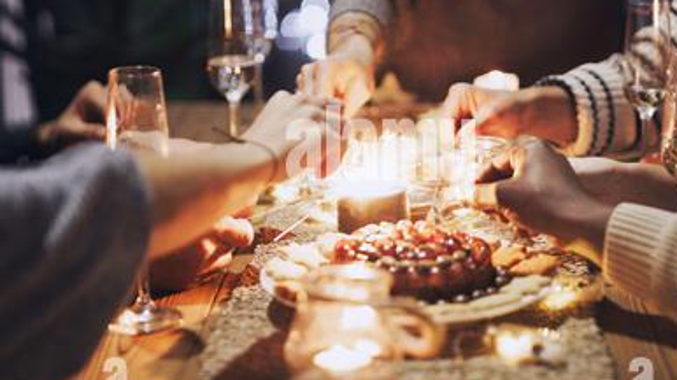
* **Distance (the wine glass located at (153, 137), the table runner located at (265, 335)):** 23 centimetres
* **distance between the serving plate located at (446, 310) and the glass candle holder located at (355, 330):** 11 centimetres
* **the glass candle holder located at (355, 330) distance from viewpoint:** 115 centimetres
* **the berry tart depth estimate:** 129 centimetres
